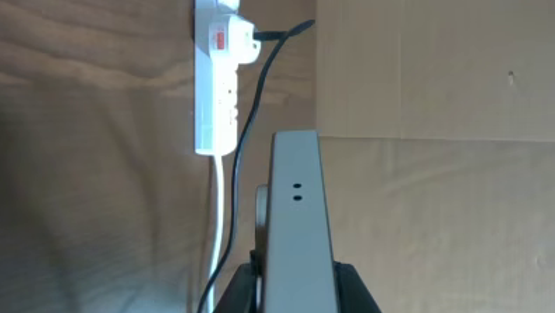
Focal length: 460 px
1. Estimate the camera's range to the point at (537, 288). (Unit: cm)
74.2 centimeters, roughly.
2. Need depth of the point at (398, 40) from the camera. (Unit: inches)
I'd estimate 32.1 inches.
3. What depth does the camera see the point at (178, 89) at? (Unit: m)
Roughly 0.478 meters.
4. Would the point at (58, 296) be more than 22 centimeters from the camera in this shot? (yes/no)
Yes.
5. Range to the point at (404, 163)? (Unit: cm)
Roughly 82.4 centimeters from the viewpoint.
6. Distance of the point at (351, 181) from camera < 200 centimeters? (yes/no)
Yes.
